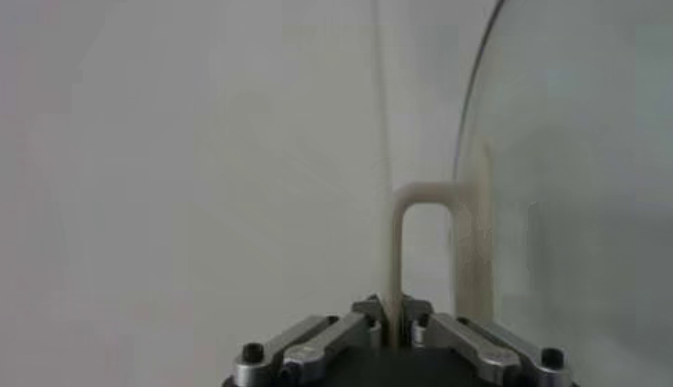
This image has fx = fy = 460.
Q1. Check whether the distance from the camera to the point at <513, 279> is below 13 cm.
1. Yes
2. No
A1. 2

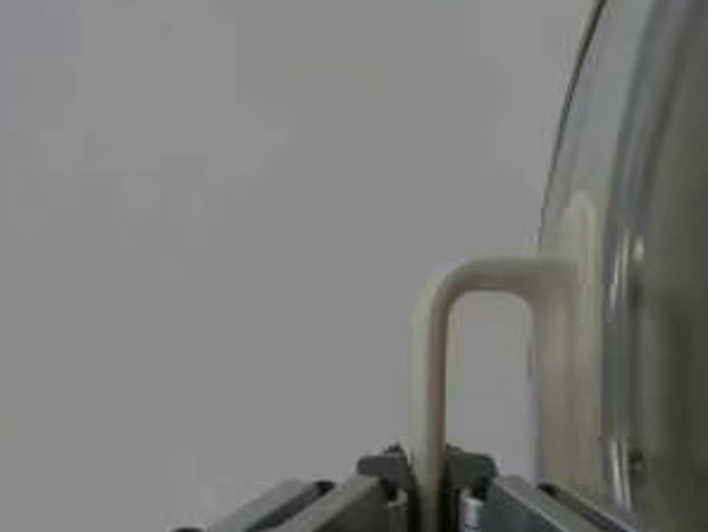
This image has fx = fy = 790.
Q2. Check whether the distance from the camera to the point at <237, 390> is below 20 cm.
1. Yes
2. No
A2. 2

